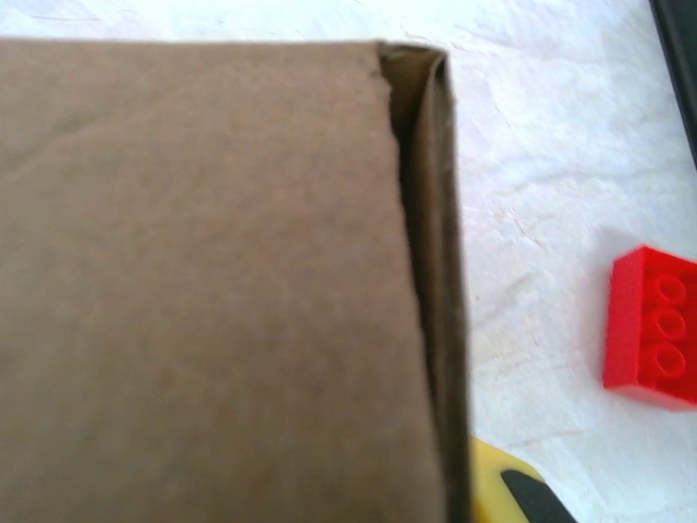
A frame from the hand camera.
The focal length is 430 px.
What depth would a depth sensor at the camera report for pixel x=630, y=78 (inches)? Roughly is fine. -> Around 10 inches.
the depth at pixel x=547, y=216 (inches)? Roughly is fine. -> Depth: 8 inches.
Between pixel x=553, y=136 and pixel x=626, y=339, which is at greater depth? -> It's pixel x=553, y=136.
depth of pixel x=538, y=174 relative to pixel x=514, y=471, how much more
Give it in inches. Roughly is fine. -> By about 6 inches.
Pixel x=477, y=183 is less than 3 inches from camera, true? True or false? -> false
